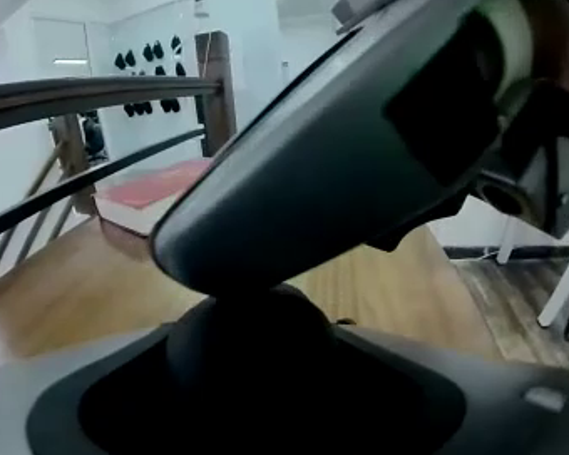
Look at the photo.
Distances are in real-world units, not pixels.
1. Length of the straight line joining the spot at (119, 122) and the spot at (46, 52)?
1.43 metres
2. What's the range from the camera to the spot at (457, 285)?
0.25 metres
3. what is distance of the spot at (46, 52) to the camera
1.73 metres
